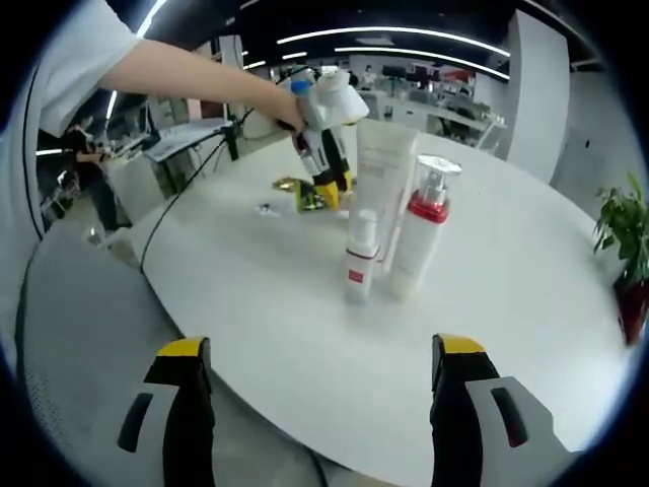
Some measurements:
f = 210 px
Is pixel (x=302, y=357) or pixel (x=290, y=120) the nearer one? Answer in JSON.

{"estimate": "pixel (x=302, y=357)"}

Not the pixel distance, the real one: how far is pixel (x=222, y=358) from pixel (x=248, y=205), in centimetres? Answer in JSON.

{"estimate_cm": 30.8}

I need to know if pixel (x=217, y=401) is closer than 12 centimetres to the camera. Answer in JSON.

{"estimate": false}

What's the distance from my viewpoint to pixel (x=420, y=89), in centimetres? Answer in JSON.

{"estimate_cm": 305.3}

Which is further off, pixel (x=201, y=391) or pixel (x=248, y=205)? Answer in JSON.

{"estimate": "pixel (x=248, y=205)"}

